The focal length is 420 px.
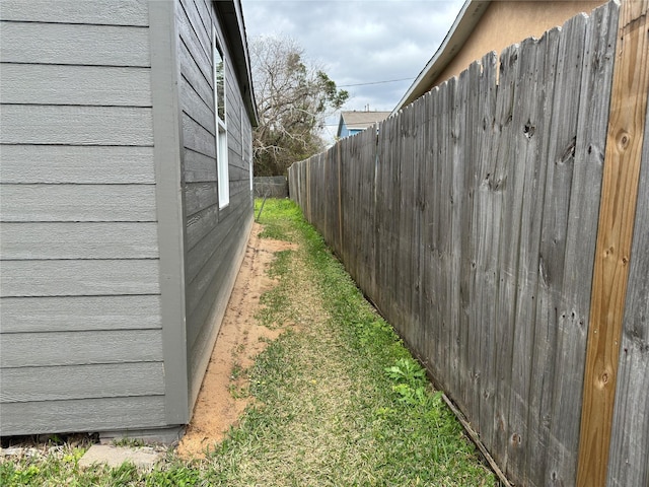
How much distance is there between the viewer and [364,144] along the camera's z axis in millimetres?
5012

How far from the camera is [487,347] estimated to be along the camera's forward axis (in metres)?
2.11

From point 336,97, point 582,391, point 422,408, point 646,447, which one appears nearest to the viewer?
point 646,447

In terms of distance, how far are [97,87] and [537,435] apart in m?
2.52

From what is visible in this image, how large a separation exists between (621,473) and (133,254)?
7.17 feet

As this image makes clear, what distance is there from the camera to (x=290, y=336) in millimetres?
3979

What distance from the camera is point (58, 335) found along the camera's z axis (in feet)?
7.17

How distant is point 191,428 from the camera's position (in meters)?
2.49

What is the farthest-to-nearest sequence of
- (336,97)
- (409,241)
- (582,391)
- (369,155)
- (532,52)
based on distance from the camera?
(336,97), (369,155), (409,241), (532,52), (582,391)

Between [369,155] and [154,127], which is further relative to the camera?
[369,155]

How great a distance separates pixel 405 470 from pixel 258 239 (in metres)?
8.31

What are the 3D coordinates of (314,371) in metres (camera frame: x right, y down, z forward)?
(-0.07, 0.99, 3.23)

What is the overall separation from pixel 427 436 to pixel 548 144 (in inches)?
65.4

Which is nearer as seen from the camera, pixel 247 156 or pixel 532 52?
pixel 532 52

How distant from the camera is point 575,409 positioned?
145cm

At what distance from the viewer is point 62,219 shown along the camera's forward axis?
2.11m

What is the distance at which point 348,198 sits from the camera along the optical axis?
6.31 metres

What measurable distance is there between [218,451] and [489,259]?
176cm

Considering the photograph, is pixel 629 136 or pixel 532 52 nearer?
pixel 629 136

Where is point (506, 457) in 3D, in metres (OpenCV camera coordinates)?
(0.84, 0.99, 1.93)

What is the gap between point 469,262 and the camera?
2314 millimetres

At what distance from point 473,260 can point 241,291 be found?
153 inches

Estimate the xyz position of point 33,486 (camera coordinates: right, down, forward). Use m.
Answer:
(-1.38, 1.15, 1.99)
